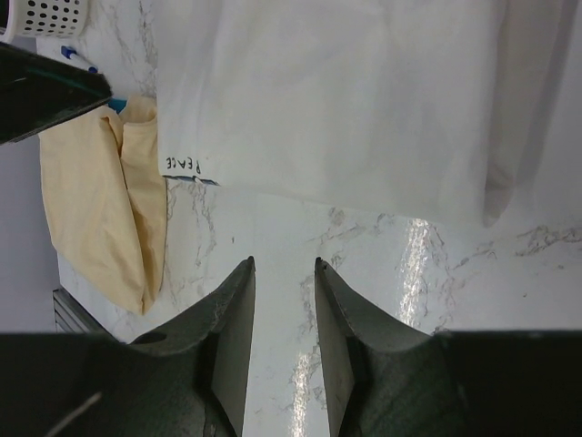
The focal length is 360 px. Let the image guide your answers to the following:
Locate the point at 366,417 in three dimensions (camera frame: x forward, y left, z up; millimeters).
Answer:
(64, -14, -36)

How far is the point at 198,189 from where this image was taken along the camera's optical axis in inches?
13.62

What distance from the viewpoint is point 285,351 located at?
11.57 inches

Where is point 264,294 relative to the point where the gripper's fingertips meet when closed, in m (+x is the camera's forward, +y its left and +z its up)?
(0.153, 0.019, -0.043)

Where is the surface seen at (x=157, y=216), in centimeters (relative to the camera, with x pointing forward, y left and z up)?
(39.6, 14.7, 0.3)

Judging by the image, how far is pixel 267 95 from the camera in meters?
0.206

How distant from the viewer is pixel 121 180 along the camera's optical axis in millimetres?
364

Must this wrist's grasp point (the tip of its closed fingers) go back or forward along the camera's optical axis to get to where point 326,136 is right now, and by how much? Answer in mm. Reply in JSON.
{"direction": "forward", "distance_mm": 40}

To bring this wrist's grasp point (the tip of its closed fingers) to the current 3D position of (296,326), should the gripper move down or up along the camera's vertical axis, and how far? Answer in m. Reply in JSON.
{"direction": "down", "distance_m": 0.064}

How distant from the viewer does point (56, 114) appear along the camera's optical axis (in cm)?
19.6

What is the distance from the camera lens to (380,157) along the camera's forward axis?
17.3cm

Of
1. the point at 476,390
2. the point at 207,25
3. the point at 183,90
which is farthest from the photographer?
the point at 183,90

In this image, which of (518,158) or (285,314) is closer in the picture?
(518,158)

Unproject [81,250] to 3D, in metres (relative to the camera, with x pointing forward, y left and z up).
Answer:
(0.438, 0.258, -0.039)

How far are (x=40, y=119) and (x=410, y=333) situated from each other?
0.215 metres

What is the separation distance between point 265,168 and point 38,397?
20.2 centimetres

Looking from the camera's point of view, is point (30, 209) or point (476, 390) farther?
point (30, 209)

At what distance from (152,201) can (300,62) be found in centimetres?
26.2

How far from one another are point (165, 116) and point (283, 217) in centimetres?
12.7

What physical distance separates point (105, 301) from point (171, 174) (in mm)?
370

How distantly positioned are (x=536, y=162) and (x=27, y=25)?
53.8cm

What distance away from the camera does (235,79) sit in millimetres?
219

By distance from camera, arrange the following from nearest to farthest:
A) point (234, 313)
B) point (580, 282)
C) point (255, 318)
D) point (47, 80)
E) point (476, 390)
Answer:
point (476, 390), point (234, 313), point (580, 282), point (47, 80), point (255, 318)

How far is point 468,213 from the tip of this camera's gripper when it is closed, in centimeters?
8.6

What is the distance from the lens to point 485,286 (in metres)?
0.183

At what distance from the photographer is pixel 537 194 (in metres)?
0.163

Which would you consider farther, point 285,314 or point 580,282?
point 285,314
